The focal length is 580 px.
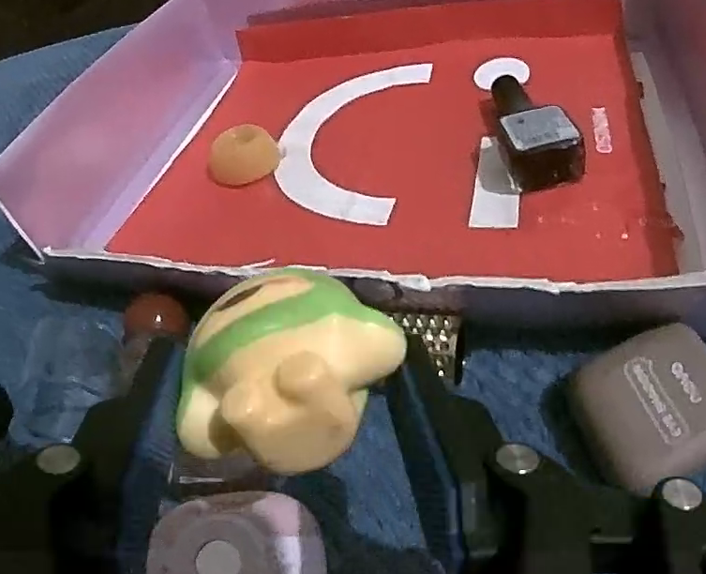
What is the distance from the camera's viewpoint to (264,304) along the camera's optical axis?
0.108 m

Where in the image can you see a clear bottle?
(72, 380)

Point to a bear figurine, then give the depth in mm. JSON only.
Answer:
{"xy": [283, 380], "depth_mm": 96}

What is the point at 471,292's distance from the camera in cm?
16.9

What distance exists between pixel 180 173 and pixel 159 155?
30 mm

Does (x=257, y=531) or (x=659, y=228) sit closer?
(x=257, y=531)

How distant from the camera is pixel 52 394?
0.712ft

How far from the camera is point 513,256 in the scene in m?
0.217

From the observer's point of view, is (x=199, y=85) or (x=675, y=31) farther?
(x=199, y=85)

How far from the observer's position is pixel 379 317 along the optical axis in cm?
10.9

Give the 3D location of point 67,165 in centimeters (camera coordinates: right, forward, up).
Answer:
(-14.7, 26.6, 6.0)

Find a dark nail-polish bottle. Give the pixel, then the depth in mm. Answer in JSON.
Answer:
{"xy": [536, 136], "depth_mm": 226}

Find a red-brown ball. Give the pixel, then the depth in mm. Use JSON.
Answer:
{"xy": [157, 314], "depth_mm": 208}

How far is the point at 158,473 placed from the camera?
90 millimetres

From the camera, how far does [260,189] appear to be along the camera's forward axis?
280 millimetres

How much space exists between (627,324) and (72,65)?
0.526m

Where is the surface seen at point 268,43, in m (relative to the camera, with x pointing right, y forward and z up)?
(-0.055, 0.359, 0.163)

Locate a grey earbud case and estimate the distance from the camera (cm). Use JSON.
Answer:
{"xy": [658, 413], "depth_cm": 14.6}

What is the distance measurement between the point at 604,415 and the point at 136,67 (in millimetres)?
306

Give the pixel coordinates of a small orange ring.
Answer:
[246,155]

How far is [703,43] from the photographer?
0.696 feet

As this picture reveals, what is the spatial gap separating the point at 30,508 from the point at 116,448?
0.060ft

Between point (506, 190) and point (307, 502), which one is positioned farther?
point (506, 190)
